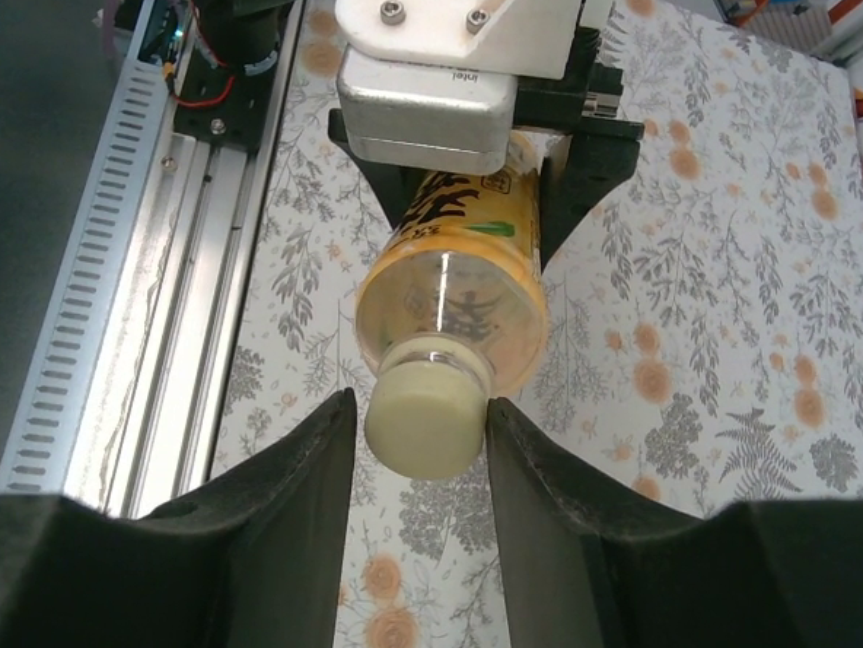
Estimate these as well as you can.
1. What distance lies between the pale yellow bottle cap seen at (424, 415) and the tips of the gripper, in millimetres? Reply in plain English.
Straight-line range from the fingertips to the pale yellow bottle cap seen at (424, 415): 13 mm.
